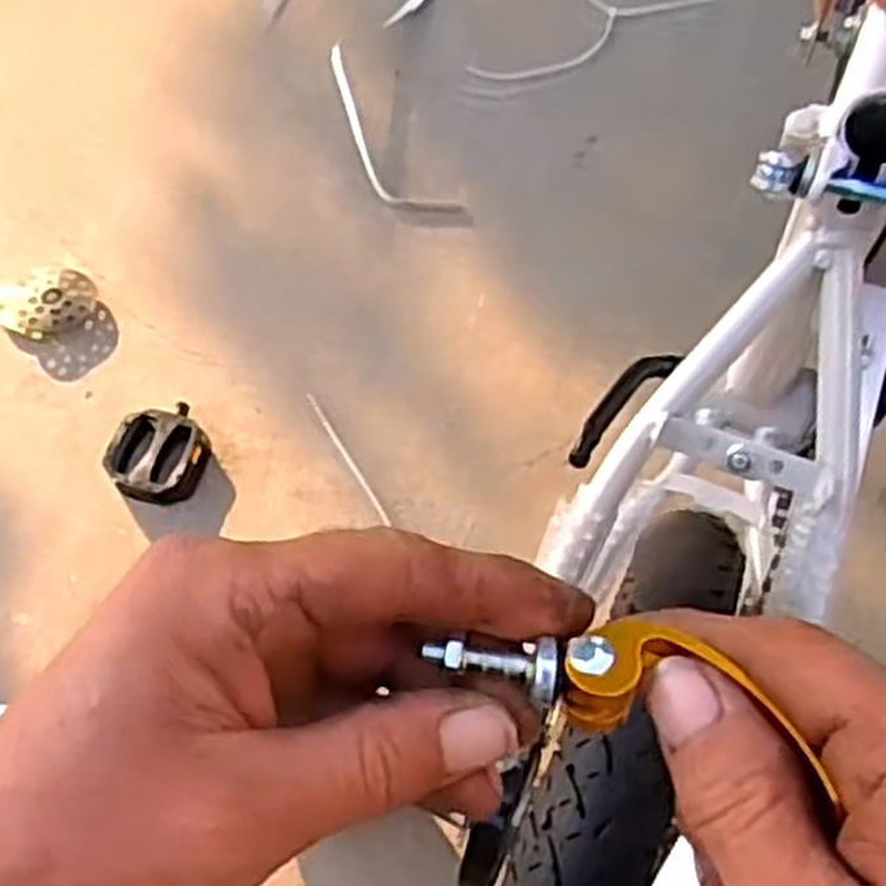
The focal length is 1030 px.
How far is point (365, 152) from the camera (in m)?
0.962
